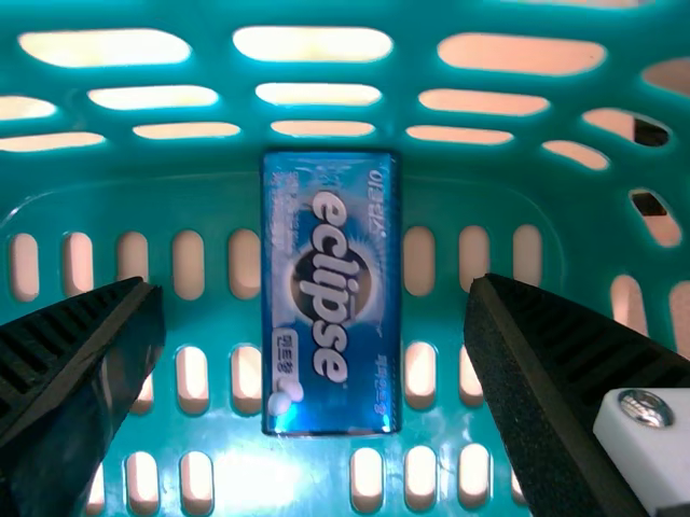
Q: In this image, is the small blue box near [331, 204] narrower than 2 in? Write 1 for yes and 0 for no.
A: 1
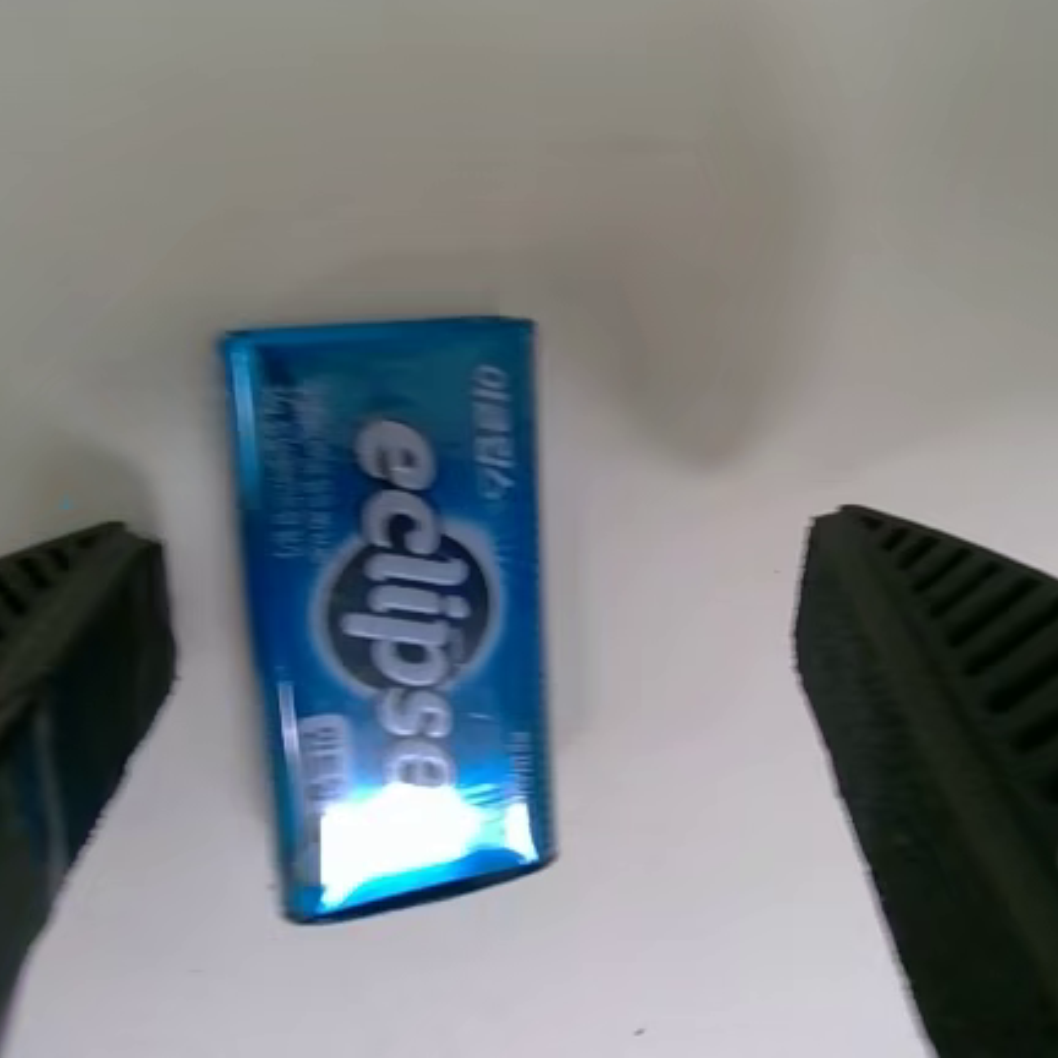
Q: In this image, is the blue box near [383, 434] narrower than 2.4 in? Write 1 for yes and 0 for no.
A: 1
